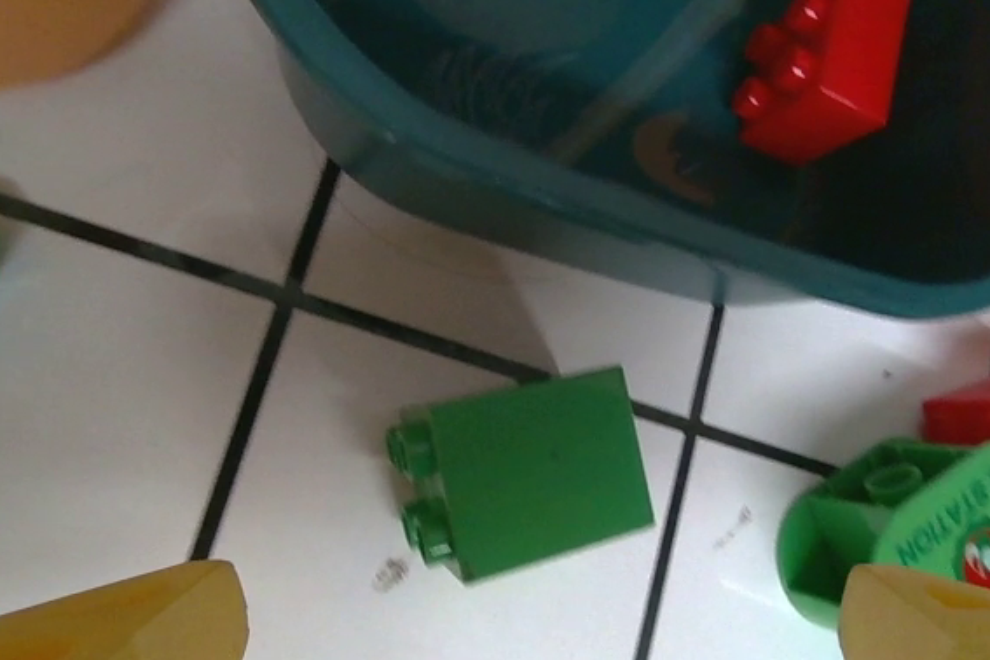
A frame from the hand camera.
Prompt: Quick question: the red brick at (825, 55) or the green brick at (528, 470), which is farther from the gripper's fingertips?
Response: red brick

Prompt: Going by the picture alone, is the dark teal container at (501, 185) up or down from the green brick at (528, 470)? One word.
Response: up

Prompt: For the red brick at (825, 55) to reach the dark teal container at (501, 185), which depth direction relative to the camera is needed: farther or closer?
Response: closer

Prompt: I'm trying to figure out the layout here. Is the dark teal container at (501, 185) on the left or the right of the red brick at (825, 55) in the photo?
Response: left

